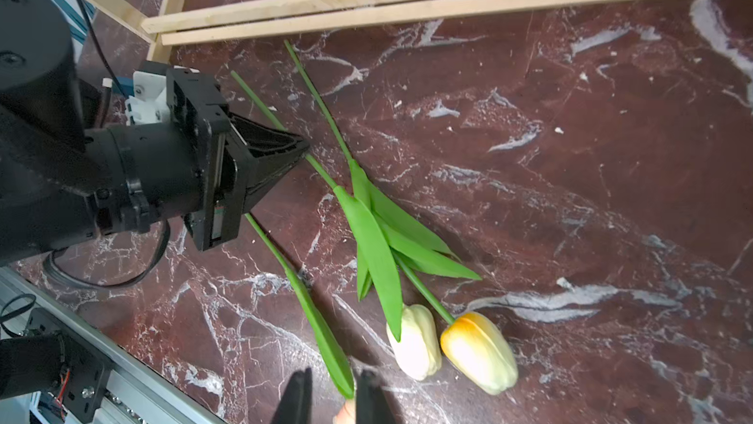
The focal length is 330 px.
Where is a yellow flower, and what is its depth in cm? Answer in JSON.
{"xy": [475, 347], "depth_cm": 19.9}
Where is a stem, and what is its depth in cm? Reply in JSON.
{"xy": [290, 50], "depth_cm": 36.6}
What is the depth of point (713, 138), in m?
0.202
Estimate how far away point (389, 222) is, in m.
0.268
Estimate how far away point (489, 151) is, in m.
0.258
